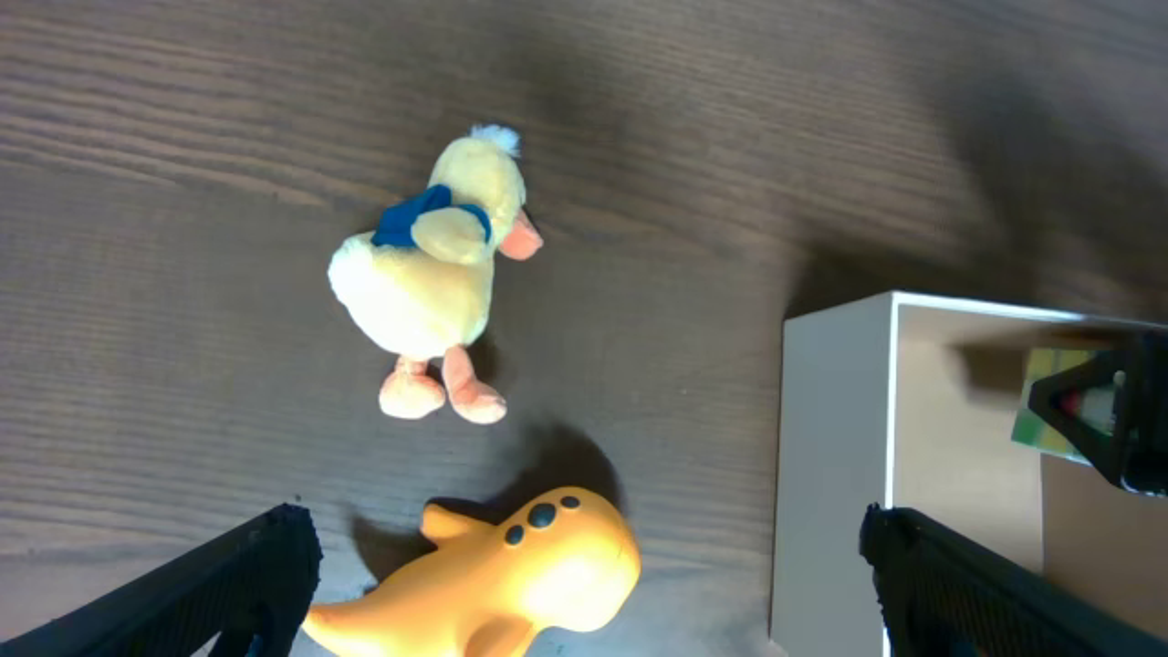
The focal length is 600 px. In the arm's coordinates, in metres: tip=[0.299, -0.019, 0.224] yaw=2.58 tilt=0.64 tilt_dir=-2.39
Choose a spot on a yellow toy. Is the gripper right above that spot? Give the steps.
Yellow toy: at (524, 575)
Going straight down, the gripper lands at: (505, 457)
Gap right in the picture ≈ 0.007 m
Gap up in the picture ≈ -0.049 m
Picture right, in the arm's axes = (cos(yaw), sin(yaw)) = (cos(2.58), sin(2.58)) = (-0.846, 0.533)
Picture up, in the arm's axes = (-sin(yaw), cos(yaw)) = (-0.533, -0.846)
Move = gap right × picture right + gap up × picture up = 0.007 × (-0.846, 0.533) + (-0.049) × (-0.533, -0.846) = (0.020, 0.045) m
Target = tip + move = (0.299, -0.019) + (0.020, 0.045) = (0.319, 0.026) m
Length of the move = √(0.020² + 0.045²) = 0.049 m
Lined up (within 0.02 m)? 0.049 ≥ 0.02, so no
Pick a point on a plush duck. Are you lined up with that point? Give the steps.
Plush duck: at (411, 271)
Going straight down, the gripper lands at: (505, 457)
Gap right in the picture ≈ -0.048 m
Gap up in the picture ≈ 0.086 m
Picture right, in the arm's axes = (cos(yaw), sin(yaw)) = (cos(2.58), sin(2.58)) = (-0.846, 0.533)
Picture up, in the arm's axes = (-sin(yaw), cos(yaw)) = (-0.533, -0.846)
Move = gap right × picture right + gap up × picture up = -0.048 × (-0.846, 0.533) + 0.086 × (-0.533, -0.846) = (-0.005, -0.098) m
Target = tip + move = (0.299, -0.019) + (-0.005, -0.098) = (0.294, -0.117) m
Length of the move = √((-0.005)² + (-0.098)²) = 0.098 m
Lined up (within 0.02 m)? 0.098 ≥ 0.02, so no
